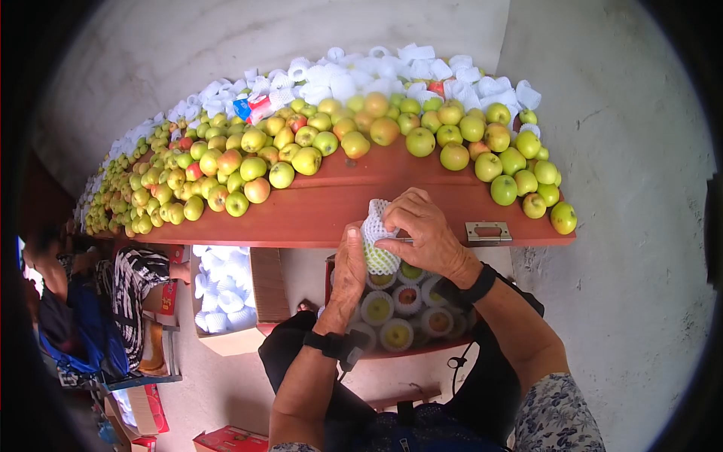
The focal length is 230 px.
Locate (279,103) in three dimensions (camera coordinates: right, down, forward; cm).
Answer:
(-27.8, -38.5, 58.1)

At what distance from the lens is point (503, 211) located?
452 millimetres

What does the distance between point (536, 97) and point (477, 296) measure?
2.158 feet

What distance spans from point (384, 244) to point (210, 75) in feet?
3.829

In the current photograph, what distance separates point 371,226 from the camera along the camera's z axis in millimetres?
316

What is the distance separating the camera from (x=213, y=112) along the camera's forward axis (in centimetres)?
65.5

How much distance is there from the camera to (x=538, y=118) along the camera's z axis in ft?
1.720

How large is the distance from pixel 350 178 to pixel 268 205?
20.5 centimetres

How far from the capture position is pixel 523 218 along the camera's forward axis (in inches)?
17.26

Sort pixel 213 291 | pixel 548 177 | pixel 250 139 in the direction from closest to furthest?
1. pixel 548 177
2. pixel 250 139
3. pixel 213 291

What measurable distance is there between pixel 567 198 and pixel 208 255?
112.5 centimetres

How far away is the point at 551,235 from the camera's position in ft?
1.392

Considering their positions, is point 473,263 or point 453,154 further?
point 453,154

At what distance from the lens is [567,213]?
0.381m

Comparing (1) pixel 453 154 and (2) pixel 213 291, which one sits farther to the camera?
(2) pixel 213 291

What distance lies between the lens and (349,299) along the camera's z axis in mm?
317

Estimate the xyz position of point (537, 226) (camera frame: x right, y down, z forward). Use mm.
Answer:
(378, -13, 427)

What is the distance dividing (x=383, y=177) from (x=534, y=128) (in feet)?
1.541

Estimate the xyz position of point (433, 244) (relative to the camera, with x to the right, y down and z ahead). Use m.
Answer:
(0.075, 0.016, 0.276)

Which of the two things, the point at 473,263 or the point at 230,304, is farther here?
the point at 230,304

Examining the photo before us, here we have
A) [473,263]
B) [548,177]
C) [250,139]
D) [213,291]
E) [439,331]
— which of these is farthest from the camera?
[213,291]

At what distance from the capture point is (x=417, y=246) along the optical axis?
0.288 metres

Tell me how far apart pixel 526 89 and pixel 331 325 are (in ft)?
2.687
